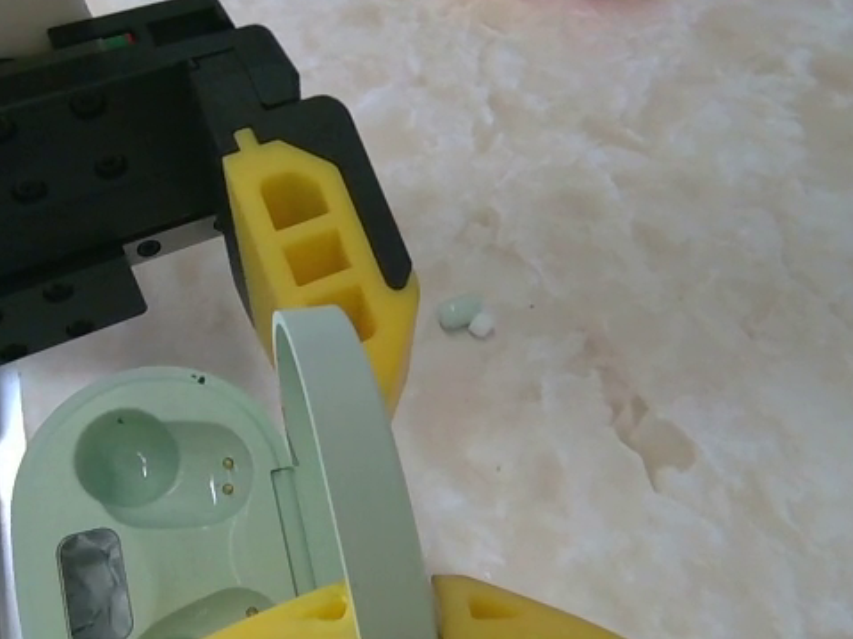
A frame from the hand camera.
Under the rule 'ignore the wireless earbuds at (462,319) unless it is the farther of it and the lid at (349,486) from the lens', is the wireless earbuds at (462,319) ignored? Answer: no
With x counting up from the image's left edge, would assigning the wireless earbuds at (462,319)'s x to the marble at (704,273) by mistake give an x that is too large or too small? Answer: too small
If a cursor that belongs on the marble at (704,273) sat on the lid at (349,486) instead, which way would it be off, right or left? Answer: left
Scanning the photo bottom row first and moving up, which gets encountered earlier, the lid at (349,486) or the marble at (704,273)? Answer: the lid
Rebuilding this photo as paper cutout layers, should the wireless earbuds at (462,319) be placed in front of the lid at (349,486)? Answer: no
